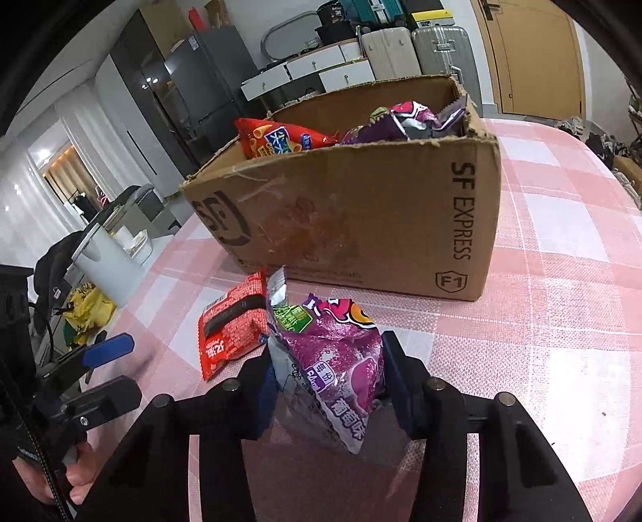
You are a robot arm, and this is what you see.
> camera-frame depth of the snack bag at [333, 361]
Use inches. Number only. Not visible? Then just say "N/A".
3.3
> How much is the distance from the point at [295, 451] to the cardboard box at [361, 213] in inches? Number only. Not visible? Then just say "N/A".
5.1
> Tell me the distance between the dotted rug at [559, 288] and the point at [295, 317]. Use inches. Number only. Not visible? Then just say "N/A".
N/A
